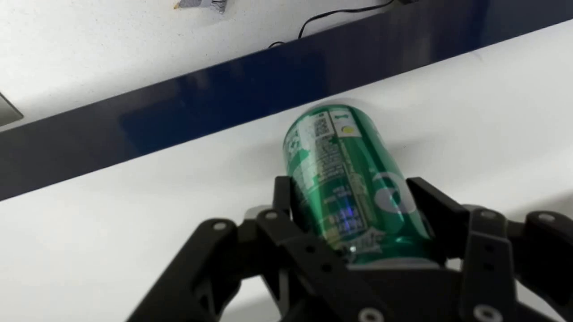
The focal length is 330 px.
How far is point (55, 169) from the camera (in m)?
0.191
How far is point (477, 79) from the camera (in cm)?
20.0
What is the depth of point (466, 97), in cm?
20.5
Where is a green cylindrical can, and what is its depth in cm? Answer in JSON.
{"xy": [355, 200], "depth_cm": 13.0}
